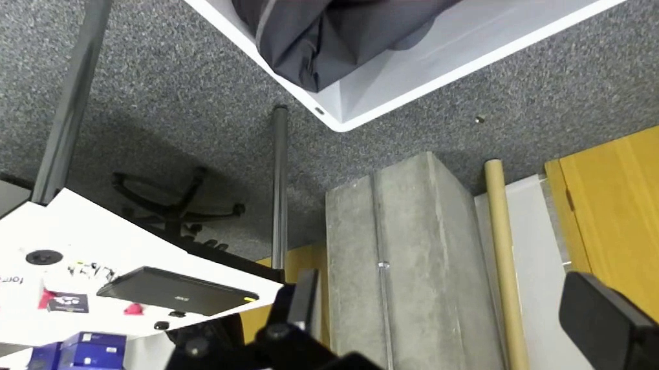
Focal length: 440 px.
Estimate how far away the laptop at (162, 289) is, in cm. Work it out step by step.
Real span ≈ 37.1 cm
Edge pixels: (115, 279), (240, 306)
Span in pixels = √((240 - 115)² + (306 - 279)²) = 128 px
Depth = focal length × real span / span in pixels = 440 × 37.1 / 128 = 127.5 cm
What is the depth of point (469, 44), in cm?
53.5
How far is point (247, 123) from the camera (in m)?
1.74
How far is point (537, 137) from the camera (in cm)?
192.0
